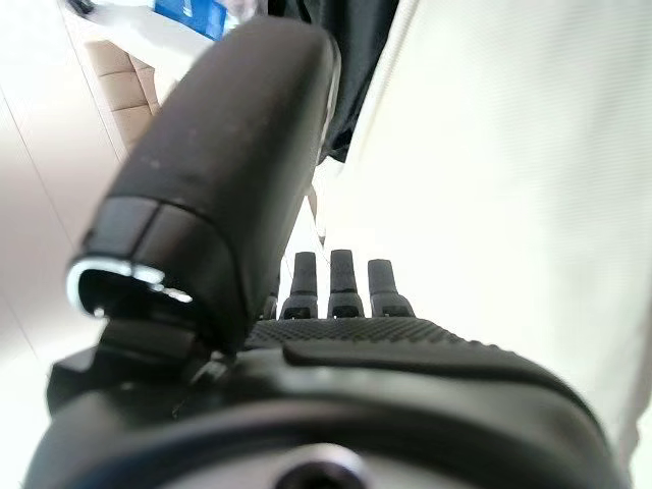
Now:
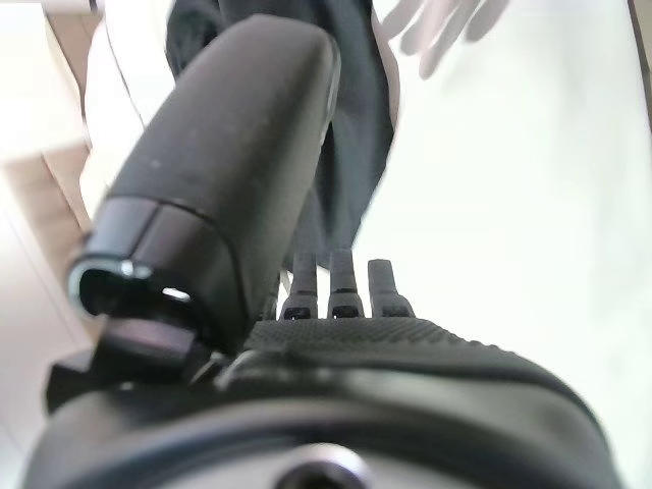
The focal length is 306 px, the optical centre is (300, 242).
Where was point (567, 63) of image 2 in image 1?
out of view
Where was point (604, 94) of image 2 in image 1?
out of view
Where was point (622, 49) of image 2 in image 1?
out of view
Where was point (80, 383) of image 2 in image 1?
on the gripper
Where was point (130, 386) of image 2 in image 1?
on the gripper
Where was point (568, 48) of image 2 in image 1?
out of view
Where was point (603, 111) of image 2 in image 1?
out of view
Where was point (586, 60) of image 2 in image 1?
out of view
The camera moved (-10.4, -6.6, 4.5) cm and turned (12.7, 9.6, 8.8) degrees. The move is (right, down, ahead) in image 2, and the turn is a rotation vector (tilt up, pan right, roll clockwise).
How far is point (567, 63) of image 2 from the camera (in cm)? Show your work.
Match in image 1: out of view, so can't triangulate
Estimated depth: about 27.9 cm
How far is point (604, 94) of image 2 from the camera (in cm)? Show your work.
Match in image 1: out of view, so can't triangulate
Estimated depth: about 28.0 cm
